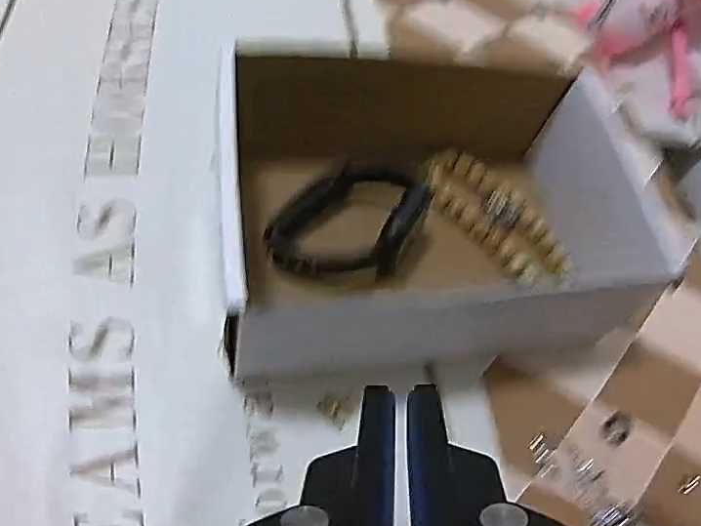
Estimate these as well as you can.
The black wristband located at (328, 192) width?
6.5 centimeters
From the camera, how far is the black wristband located at (328, 192)?
27.3 centimeters
Compute the depth of the white cardboard box located at (610, 219) in camera coordinates.
27.2 centimeters
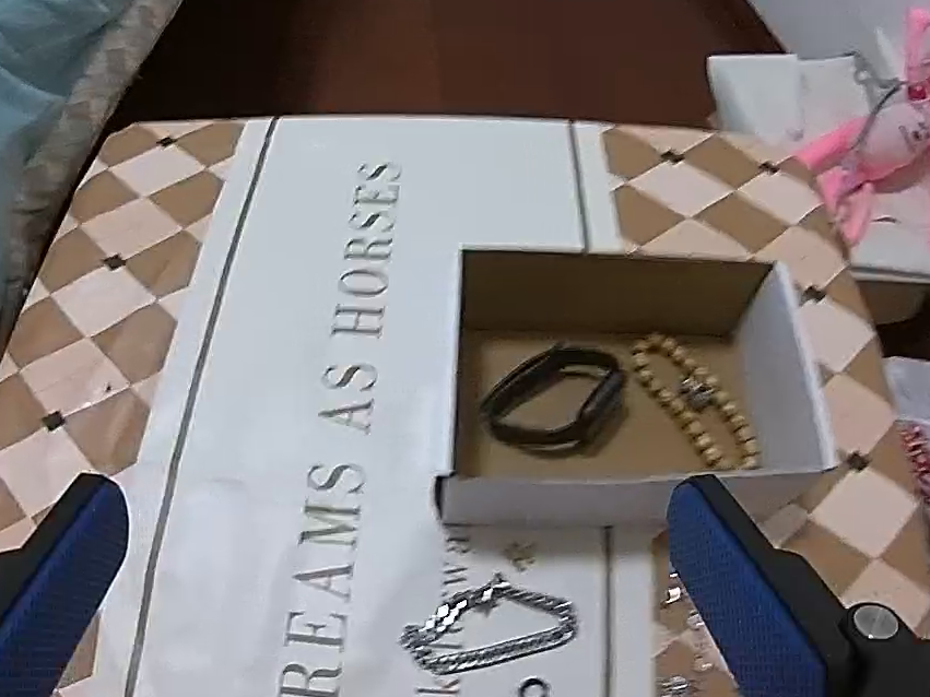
From the camera, how far is the black wristband located at (554, 364)?
35.1 centimeters
Compute the depth of the white box located at (730, 315) in camera coordinates.
35.0 centimeters
